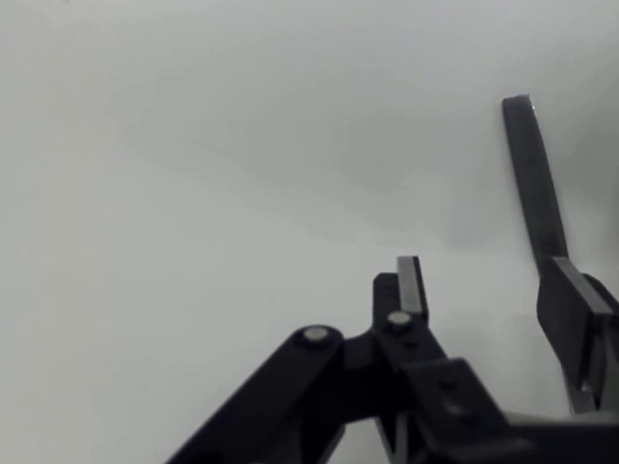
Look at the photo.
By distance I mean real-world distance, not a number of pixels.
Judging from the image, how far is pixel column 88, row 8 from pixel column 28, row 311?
0.120 metres
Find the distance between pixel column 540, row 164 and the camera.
0.180 metres
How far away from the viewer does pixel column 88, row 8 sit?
0.223 metres
